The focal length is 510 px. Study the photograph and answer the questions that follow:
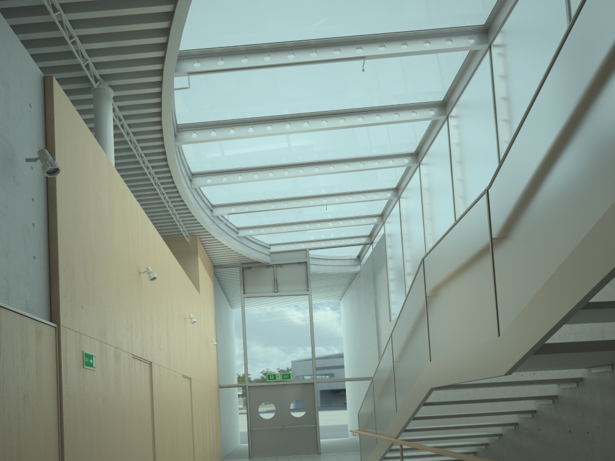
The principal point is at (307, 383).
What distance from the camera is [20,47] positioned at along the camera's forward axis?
3.78 meters

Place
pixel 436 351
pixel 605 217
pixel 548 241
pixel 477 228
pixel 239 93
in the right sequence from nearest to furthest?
pixel 605 217
pixel 548 241
pixel 477 228
pixel 436 351
pixel 239 93

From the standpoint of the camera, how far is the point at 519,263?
300cm

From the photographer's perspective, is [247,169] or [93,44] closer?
[93,44]

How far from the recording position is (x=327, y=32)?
252 inches

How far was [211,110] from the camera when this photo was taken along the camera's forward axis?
7774mm

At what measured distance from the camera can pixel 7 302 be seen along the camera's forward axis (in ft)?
11.2

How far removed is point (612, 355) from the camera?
3.53 meters

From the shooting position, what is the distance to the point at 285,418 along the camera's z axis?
14.8m

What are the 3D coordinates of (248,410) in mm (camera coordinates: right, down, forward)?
(-1706, 800, 14716)

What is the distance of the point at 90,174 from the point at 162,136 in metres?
2.95

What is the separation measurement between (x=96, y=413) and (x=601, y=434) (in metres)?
4.73

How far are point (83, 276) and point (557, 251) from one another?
3.87m

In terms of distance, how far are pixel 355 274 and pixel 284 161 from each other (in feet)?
18.9

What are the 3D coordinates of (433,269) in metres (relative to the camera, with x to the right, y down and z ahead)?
(1.14, -1.02, 4.59)

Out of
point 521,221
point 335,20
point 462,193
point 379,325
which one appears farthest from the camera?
point 379,325

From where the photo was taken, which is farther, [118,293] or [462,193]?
[462,193]

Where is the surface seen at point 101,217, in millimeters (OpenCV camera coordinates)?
(-2095, -1682, 5181)

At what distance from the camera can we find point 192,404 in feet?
33.0

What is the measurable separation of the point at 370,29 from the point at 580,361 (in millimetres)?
5159

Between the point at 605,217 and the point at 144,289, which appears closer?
the point at 605,217

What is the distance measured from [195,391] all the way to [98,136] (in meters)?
5.46

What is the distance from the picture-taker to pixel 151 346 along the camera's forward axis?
700 cm
